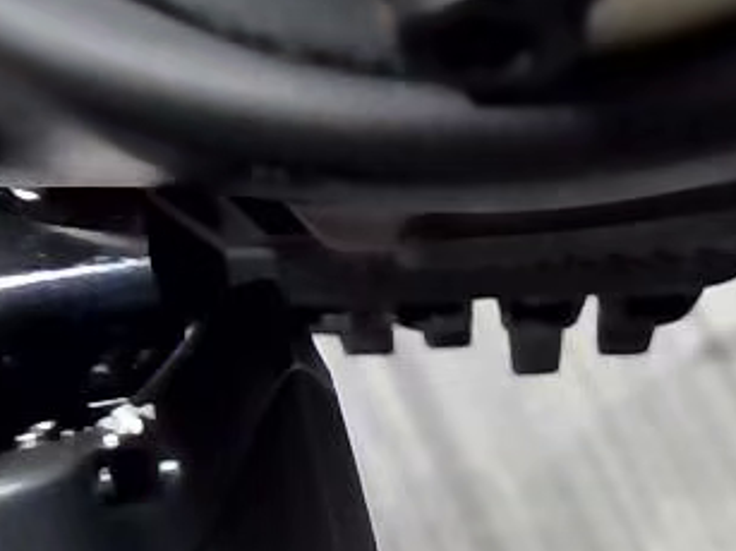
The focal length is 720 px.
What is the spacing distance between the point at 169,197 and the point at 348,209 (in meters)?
0.015

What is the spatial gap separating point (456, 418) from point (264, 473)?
643 millimetres

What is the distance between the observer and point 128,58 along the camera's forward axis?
0.175 feet

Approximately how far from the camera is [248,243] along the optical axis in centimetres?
7.0

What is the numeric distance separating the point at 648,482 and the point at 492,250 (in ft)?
1.999

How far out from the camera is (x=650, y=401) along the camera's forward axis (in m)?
0.601

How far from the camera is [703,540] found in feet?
1.908

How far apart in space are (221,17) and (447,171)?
18mm

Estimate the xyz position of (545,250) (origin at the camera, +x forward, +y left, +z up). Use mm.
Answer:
(71, -17, 2)

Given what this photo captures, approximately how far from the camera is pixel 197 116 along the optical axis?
5.5 centimetres

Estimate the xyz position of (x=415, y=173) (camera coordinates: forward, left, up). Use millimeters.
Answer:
(57, -4, 7)

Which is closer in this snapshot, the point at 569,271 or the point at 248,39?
the point at 248,39

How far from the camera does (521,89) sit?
0.053m

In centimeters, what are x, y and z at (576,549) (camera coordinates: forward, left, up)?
(63.4, -19.5, -25.4)

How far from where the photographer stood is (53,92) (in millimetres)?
55

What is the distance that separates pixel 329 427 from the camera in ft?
0.242

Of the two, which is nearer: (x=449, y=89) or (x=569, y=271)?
(x=449, y=89)

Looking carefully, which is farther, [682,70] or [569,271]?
[569,271]

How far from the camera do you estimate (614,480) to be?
61.6 centimetres

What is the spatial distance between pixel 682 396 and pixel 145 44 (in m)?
0.616

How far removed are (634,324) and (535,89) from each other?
44 millimetres
